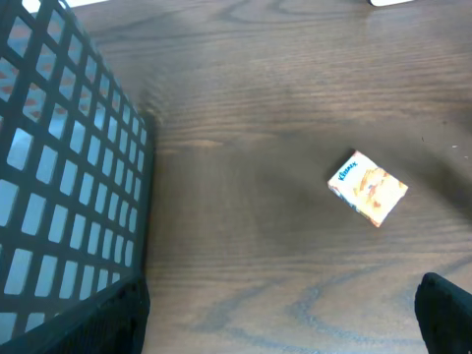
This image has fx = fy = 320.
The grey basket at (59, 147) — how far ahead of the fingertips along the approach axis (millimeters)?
152 millimetres
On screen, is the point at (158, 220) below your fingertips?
no
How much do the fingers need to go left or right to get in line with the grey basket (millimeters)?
left by 166 millimetres
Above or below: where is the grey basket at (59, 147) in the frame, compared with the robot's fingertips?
above
